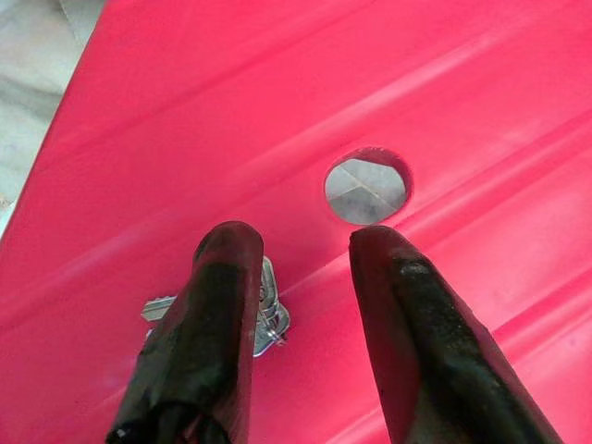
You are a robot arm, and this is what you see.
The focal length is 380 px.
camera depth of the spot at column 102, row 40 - 14.3 centimetres.
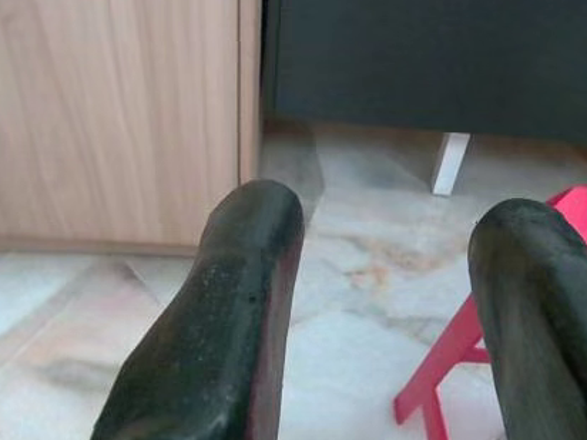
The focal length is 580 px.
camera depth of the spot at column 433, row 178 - 117.4 centimetres.
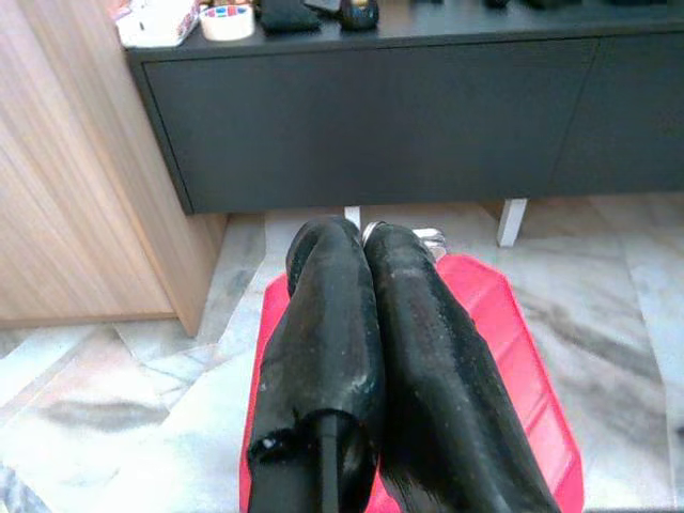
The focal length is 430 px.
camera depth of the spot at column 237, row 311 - 102.9 centimetres.
